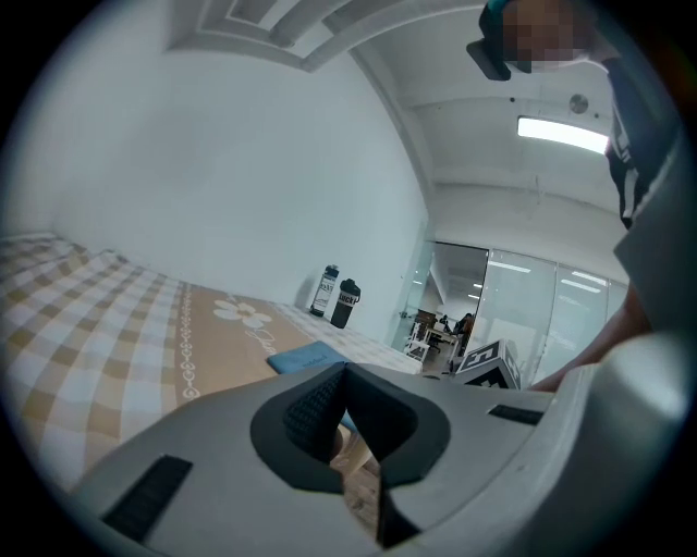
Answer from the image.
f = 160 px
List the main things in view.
Two bottles, checkered cloth, blue flat item, gripper, marker cube, ceiling light, person

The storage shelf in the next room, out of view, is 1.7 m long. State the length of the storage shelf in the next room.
The storage shelf is 1.7 m long.

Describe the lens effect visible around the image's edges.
Fisheye distortion with dark corners

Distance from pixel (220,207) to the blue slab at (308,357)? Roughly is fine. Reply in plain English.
Just about 570 millimeters.

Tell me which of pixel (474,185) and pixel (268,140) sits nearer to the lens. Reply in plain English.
It looks like pixel (268,140) is nearer.

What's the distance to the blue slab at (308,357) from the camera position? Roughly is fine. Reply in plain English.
305 millimeters, roughly.

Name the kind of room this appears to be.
A white-walled office with glass partitions

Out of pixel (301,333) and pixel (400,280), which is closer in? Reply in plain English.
I'd say pixel (301,333).

